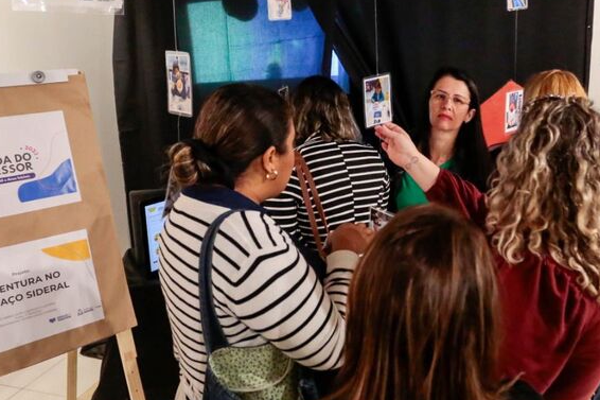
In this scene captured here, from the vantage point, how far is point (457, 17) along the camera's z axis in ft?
9.09

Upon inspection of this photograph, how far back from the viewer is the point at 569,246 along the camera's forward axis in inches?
50.0

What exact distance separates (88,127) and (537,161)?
4.48ft

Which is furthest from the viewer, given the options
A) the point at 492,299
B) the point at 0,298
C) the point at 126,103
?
the point at 126,103

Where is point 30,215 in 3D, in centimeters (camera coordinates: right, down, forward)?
(-78, 4, 184)

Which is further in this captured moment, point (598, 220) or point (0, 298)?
point (0, 298)

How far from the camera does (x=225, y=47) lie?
112 inches

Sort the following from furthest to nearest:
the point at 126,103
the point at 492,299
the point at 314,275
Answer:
the point at 126,103
the point at 314,275
the point at 492,299

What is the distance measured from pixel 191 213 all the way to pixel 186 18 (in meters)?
1.78

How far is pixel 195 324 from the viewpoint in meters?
1.37

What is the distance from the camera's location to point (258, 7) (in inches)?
111

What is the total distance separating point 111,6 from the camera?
214 centimetres

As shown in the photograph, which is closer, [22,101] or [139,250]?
[22,101]

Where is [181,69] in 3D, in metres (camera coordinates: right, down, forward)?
(-0.52, -0.59, 2.71)

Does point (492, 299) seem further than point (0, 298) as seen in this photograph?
No

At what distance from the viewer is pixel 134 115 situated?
292cm

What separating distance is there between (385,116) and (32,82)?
1.47 m

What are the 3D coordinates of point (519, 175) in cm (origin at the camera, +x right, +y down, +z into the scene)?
(53, -6, 137)

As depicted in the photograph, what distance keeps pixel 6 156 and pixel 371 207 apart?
1136 mm

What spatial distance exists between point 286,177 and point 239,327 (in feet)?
1.22

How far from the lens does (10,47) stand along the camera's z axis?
3374 millimetres

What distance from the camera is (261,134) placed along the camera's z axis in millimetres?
1362

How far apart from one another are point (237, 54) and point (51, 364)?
6.49ft
